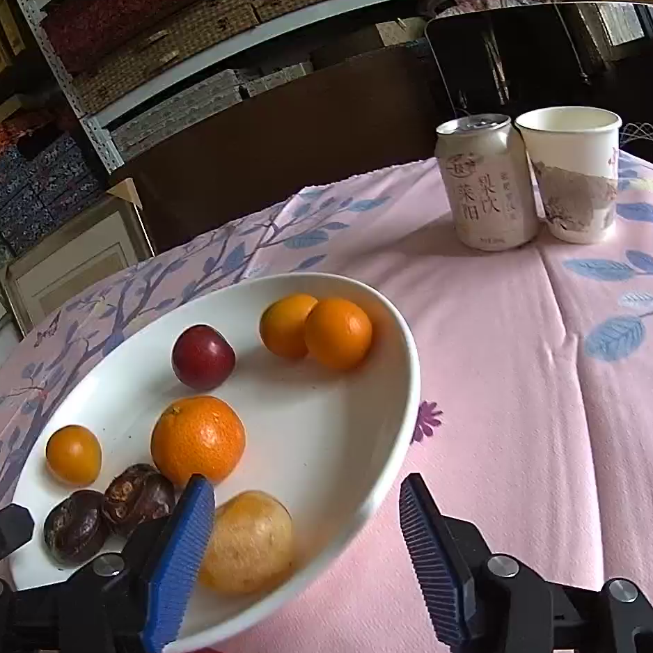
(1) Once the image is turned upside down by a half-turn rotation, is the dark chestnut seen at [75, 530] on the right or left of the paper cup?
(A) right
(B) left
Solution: (A)
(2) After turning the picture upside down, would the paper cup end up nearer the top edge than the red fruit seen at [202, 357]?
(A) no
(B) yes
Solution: (A)
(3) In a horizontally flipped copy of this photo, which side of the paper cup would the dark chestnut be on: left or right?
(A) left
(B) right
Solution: (B)
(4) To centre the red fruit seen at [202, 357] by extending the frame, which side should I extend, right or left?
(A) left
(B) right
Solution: (A)
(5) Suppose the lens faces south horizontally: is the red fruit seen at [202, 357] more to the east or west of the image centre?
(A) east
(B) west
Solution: (A)
